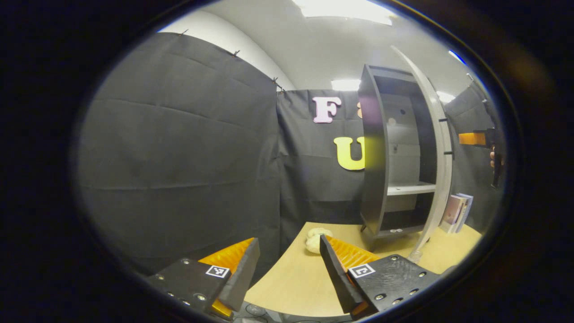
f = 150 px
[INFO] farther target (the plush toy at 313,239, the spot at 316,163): The spot at 316,163
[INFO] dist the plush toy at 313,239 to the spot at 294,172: 72.4 centimeters
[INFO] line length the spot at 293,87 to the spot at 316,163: 309.1 centimeters
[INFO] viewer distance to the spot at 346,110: 128.2 centimeters
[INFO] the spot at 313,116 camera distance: 132.7 centimeters
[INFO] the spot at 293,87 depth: 328.0 centimeters
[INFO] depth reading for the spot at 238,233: 78.1 centimeters
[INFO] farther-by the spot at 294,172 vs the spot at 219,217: 52.3 centimeters
